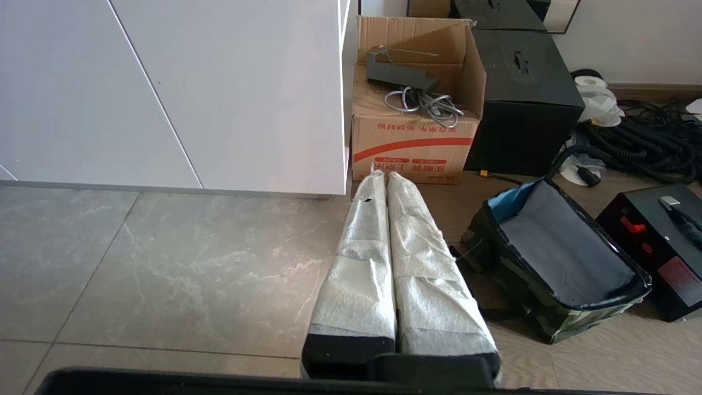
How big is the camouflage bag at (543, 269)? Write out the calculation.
Real span ≈ 24.8 cm
Endpoints: (512, 301), (593, 220)
Span in the image = √((593 − 512)² + (301 − 220)²) = 115 px
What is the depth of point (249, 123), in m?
0.676
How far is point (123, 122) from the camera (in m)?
0.691
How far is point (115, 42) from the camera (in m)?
0.561
